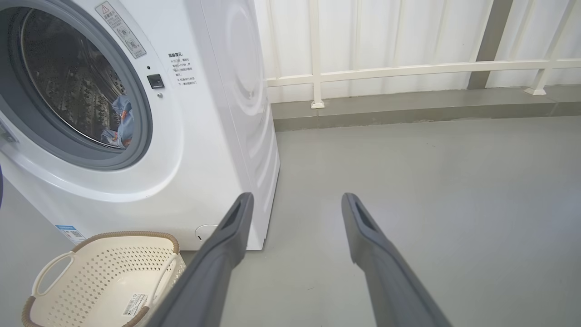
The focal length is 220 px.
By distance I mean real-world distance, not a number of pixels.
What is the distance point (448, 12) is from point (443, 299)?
3.664 feet

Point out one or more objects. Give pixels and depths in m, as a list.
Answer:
- white railing (408, 68): 1.040 m

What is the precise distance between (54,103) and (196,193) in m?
0.40

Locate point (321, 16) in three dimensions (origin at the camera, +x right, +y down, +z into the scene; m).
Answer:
(0.137, -0.651, 0.970)

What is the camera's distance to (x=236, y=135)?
427 millimetres

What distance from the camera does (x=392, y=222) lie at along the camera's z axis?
60.8 cm

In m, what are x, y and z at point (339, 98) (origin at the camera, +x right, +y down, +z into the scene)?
(0.270, -0.358, 1.221)

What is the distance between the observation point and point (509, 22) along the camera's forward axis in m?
0.91

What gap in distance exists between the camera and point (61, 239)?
71.3cm

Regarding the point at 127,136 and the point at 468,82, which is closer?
the point at 127,136

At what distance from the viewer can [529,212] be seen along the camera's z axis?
1.853 ft

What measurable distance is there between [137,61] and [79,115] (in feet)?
1.20

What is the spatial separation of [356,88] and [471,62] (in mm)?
529

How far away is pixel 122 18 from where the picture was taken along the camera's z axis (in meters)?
0.30

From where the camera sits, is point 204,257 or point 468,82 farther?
point 468,82

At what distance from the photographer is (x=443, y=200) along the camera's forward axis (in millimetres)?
648

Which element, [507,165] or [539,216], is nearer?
[539,216]

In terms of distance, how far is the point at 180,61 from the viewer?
12.39 inches
